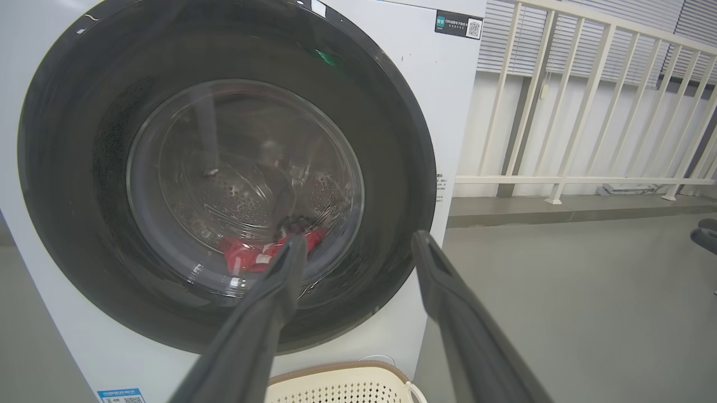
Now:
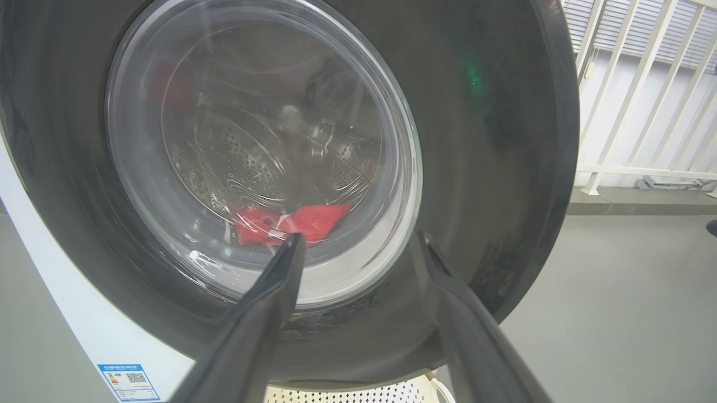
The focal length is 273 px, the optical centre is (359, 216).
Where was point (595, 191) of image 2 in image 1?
[558, 200]
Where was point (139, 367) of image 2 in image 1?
[137, 391]
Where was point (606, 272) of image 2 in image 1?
[570, 275]
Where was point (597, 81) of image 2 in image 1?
[551, 101]
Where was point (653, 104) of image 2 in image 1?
[603, 118]
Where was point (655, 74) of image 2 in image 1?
[603, 92]
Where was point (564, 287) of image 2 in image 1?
[532, 292]
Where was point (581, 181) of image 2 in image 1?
[545, 192]
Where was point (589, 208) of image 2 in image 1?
[553, 216]
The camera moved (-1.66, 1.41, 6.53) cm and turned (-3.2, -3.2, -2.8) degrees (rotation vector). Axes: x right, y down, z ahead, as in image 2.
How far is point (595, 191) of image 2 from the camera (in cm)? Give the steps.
Same point in image 1: (558, 200)
Lens distortion: too large to triangulate
Depth ~ 154.2 cm
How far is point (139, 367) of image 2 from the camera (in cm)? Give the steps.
Same point in image 1: (137, 391)
Lens distortion: too large to triangulate
Depth ~ 42.6 cm
